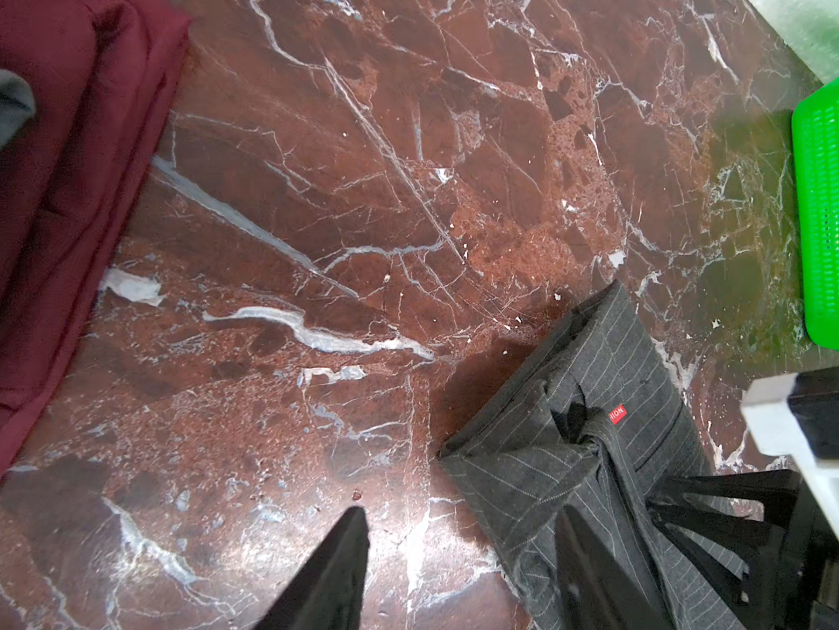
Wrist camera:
the dark charcoal pinstriped shirt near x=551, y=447 distance from lens:
20.8 cm.
the dark charcoal pinstriped shirt side-to-side offset relative to the gripper:
Right: 5.4 cm.
